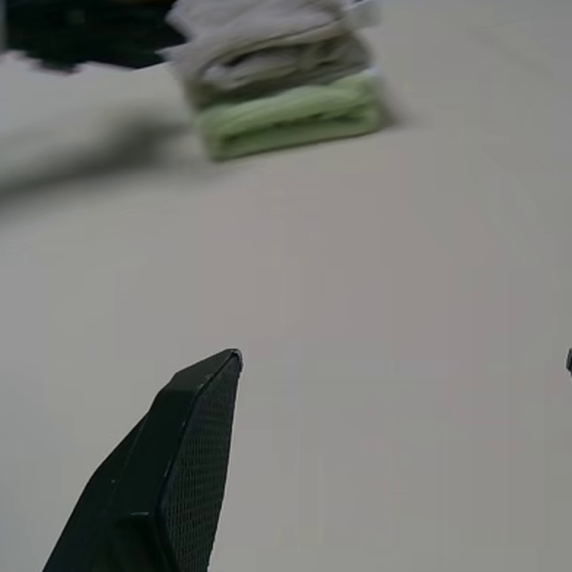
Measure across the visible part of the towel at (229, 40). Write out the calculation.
Real size ≈ 14.5 cm
Opposite edges: (165, 53), (345, 17)
Size in pixels = √((345 − 165)² + (53 − 17)²) = 184 px
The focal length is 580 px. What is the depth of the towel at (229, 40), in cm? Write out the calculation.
Depth = focal length × real size ÷ size in pixels = 580 × 14.5 ÷ 184 = 45.7 cm
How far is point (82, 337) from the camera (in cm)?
34.7
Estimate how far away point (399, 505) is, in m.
0.261
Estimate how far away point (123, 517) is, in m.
0.075
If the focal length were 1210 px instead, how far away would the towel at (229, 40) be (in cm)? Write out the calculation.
Depth = focal length × real size ÷ size in pixels = 1210 × 14.5 ÷ 184 = 95.4 cm
